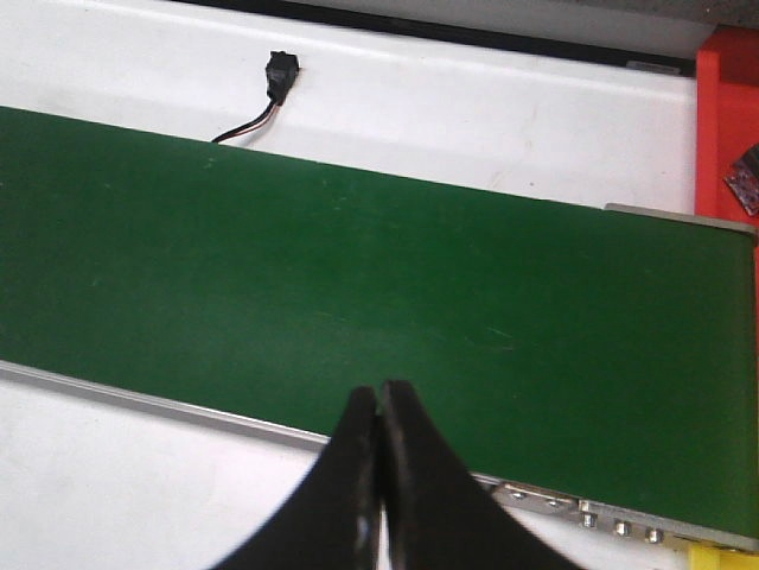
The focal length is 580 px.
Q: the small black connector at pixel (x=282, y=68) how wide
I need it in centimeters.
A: 2.1 cm
